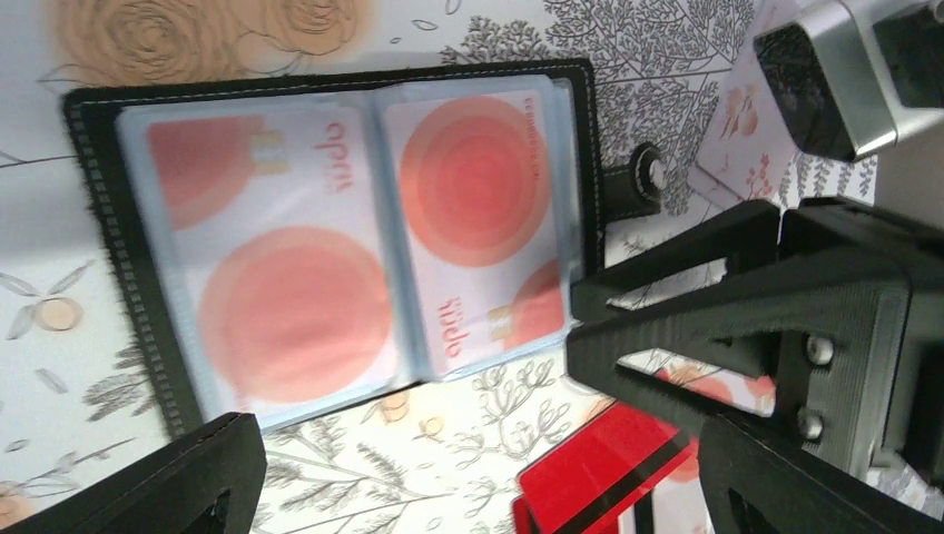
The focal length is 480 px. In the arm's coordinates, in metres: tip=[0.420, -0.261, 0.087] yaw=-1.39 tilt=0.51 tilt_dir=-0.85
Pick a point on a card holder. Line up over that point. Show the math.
Card holder: at (106, 111)
Where the gripper would land: (394, 339)
Offset right in the picture ~ -0.068 m
Offset up in the picture ~ 0.069 m
Picture right, in the arm's axes = (cos(yaw), sin(yaw)) = (cos(-1.39), sin(-1.39)) = (0.180, -0.984)
Picture up, in the arm's axes = (-sin(yaw), cos(yaw)) = (0.984, 0.180)
Move = offset right * picture right + offset up * picture up = -0.068 * (0.180, -0.984) + 0.069 * (0.984, 0.180) = (0.056, 0.079) m
Goal = tip + move = (0.420, -0.261) + (0.056, 0.079) = (0.476, -0.182) m
Distance to move = sqrt(0.056**2 + 0.079**2) = 0.097 m
Lined up to begin with (within 0.02 m)? 0.097 >= 0.02, so no
